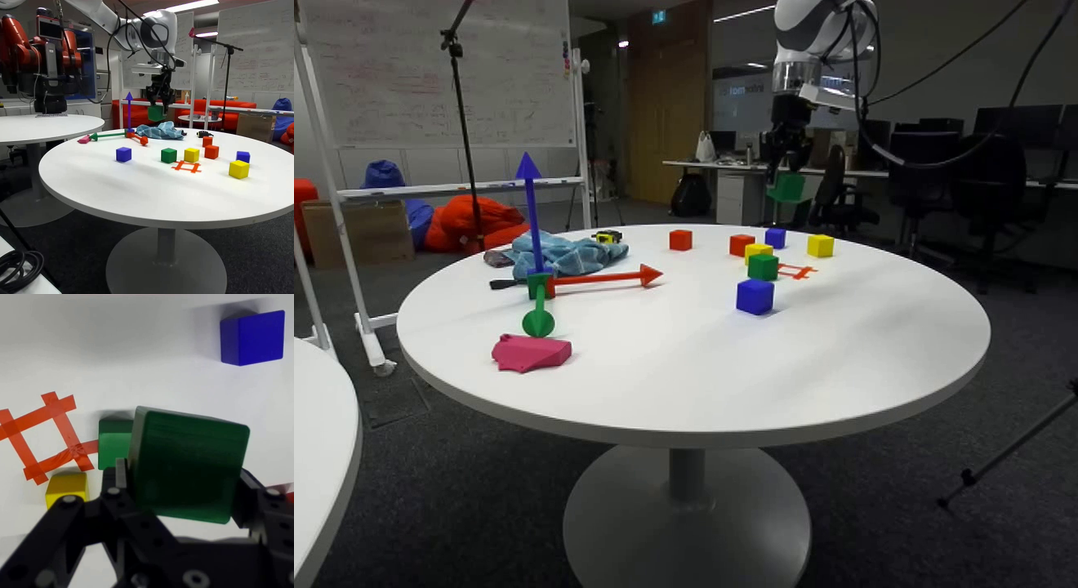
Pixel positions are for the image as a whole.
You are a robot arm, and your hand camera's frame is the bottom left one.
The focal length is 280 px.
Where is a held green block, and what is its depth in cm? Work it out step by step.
Position in the image: (190, 465)
Edge pixels: (177, 518), (193, 415)
Size in pixels = sqrt((193 - 177)^2 + (518 - 415)^2) = 104 px
Physical size ≈ 5.2 cm
Distance from the camera = focal length * physical size / size in pixels = 280 * 5.2 / 104 = 14.0 cm
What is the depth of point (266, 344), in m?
0.297
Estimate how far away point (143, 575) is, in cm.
7.6
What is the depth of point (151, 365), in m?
0.344
